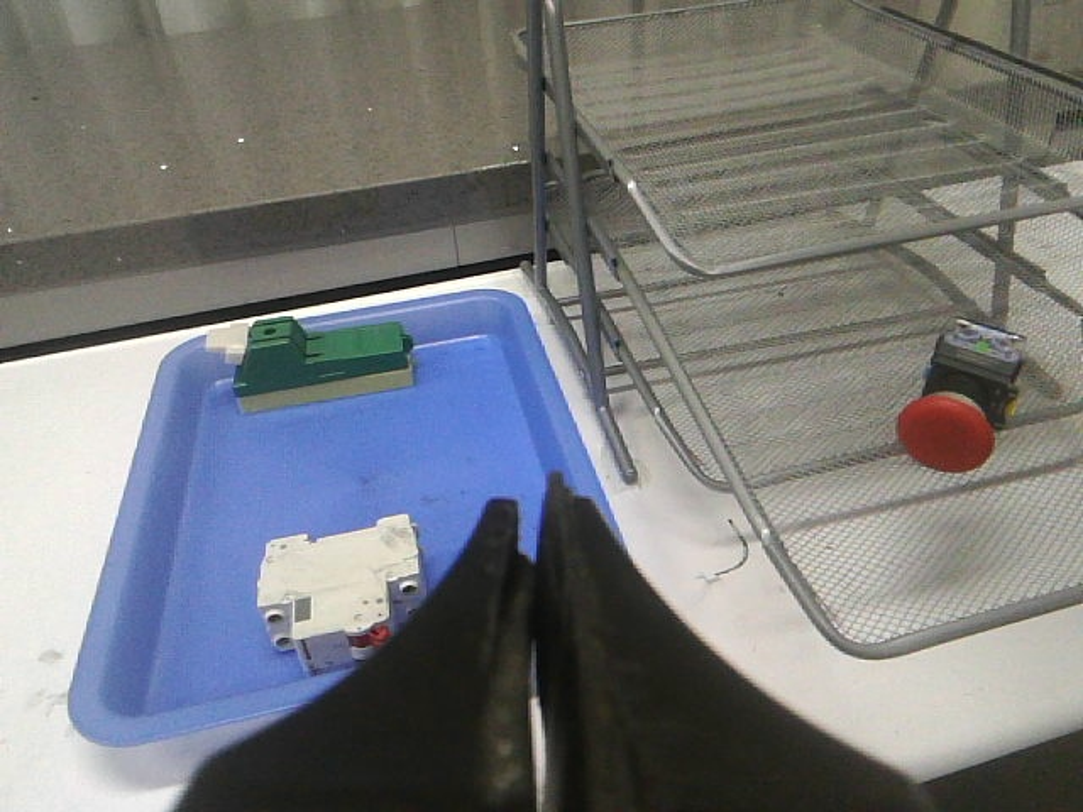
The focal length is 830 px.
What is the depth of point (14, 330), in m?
0.65
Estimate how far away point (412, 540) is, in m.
0.42
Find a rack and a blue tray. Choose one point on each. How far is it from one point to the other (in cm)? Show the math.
Rack: at (799, 185), depth ≈ 44.8 cm
Blue tray: at (178, 660), depth ≈ 41.0 cm
Gap across the image ≈ 39.8 cm
Depth gap = 44.8 - 41.0 = 3.8 cm
Total distance = sqrt(gap across the image^2 + depth gap^2) = sqrt(39.8^2 + 3.8^2) = 40.0 cm
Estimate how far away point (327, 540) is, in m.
0.42
